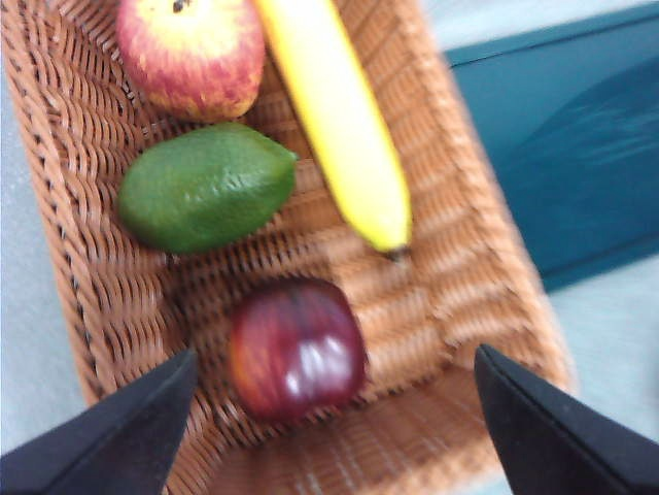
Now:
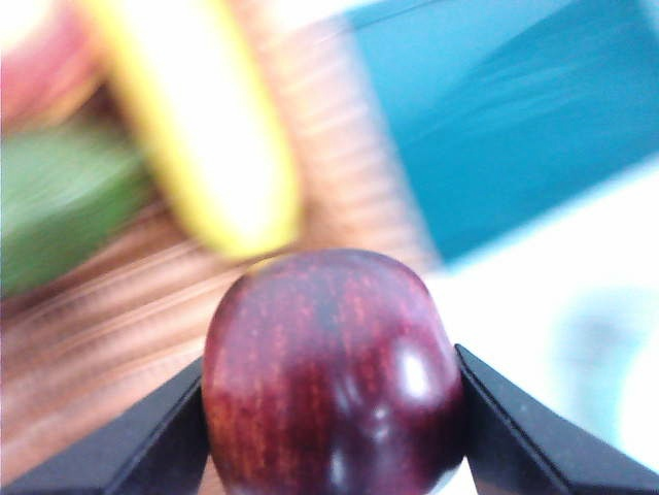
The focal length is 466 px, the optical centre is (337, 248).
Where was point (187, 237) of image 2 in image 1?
[347, 222]
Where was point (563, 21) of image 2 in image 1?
out of view
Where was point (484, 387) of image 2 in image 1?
on the gripper
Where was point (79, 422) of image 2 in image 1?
hidden
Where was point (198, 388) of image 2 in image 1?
on the gripper
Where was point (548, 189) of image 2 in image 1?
out of view
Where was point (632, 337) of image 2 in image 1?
out of view
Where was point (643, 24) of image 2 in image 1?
out of view
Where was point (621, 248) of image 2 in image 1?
out of view
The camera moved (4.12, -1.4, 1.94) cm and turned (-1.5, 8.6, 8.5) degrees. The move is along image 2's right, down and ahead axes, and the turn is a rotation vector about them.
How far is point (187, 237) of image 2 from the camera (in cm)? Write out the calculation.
Match in image 1: (347, 222)
Lens distortion: small
Corrected for the turn = (347, 222) rotated by (1.5, -8.6, -8.5) degrees = (272, 214)
Shift in x = 272 - 187 = 85 px
Pixels from centre = 272 - 337 = -65 px
Depth = (focal length · move right - pixels from centre · move ahead) / shift = (466 · 4.12 - (-65) · 1.94) / 85 = (1919.92 - (-126.1)) / 85 = 2046.02 / 85 = 24.1 cm
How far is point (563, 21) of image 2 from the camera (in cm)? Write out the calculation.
Match in image 1: out of view, so can't triangulate
Estimated depth ≈ 32.4 cm
